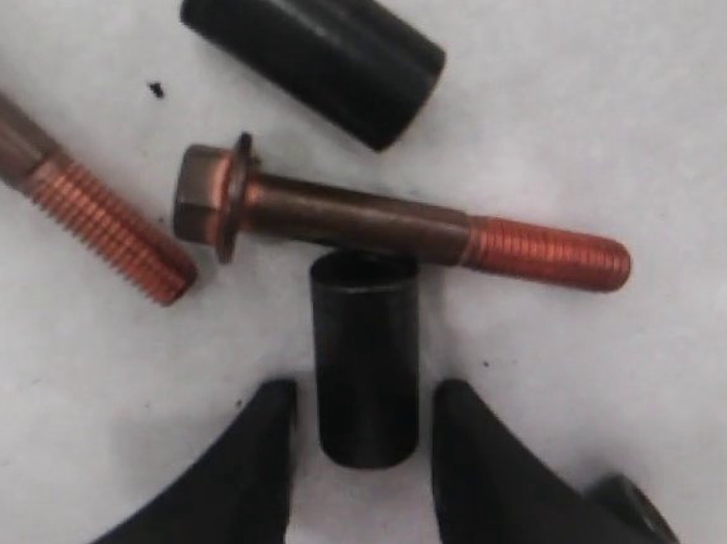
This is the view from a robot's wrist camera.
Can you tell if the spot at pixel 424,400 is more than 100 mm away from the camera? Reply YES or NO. YES
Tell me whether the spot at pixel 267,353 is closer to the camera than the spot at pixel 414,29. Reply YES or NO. NO
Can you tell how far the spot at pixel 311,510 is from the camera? about 139 mm
